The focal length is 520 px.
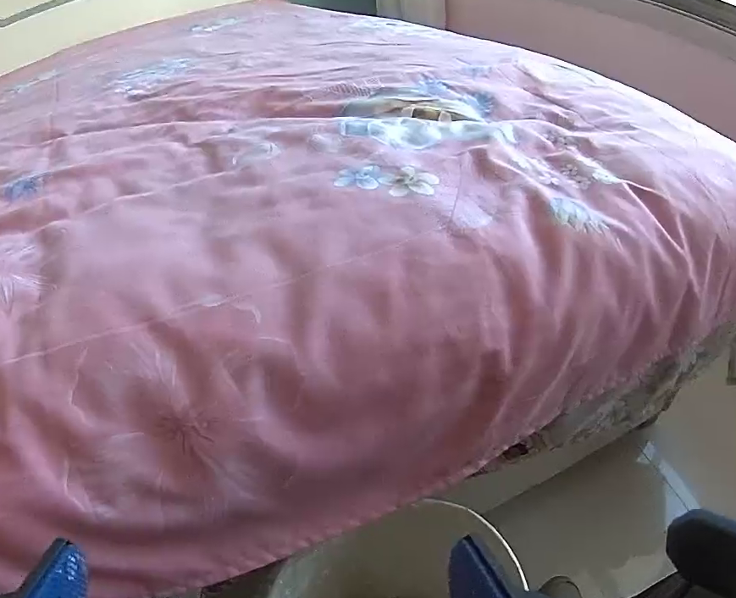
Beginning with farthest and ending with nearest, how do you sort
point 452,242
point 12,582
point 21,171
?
point 21,171
point 452,242
point 12,582

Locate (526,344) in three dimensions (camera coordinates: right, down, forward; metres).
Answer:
(0.111, 0.027, 0.350)

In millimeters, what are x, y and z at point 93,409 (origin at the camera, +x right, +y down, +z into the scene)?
(-154, 59, 259)

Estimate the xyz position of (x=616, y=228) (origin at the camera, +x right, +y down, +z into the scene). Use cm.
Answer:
(21.0, -6.8, 40.2)

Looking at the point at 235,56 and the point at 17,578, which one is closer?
the point at 17,578

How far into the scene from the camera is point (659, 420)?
0.904 meters

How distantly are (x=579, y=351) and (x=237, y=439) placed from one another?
0.260 meters

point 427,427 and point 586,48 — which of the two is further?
point 586,48

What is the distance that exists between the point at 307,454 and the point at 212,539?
82 millimetres

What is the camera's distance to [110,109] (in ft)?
2.470

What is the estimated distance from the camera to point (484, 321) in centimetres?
34.0

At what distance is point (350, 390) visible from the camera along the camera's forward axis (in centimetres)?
30.7

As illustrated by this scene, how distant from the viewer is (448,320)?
1.088ft

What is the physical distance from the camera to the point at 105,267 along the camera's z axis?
0.333m

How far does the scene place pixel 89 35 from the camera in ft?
5.809

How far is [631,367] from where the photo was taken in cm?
44.0

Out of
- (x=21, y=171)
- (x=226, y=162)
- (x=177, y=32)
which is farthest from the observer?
(x=177, y=32)

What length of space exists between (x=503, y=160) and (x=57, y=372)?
40.5 centimetres

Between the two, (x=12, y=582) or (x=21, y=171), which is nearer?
(x=12, y=582)

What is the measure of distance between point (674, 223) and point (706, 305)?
0.334ft

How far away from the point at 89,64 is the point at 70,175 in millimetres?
1120

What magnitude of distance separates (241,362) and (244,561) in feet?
0.466

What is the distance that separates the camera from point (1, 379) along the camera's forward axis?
0.257 metres
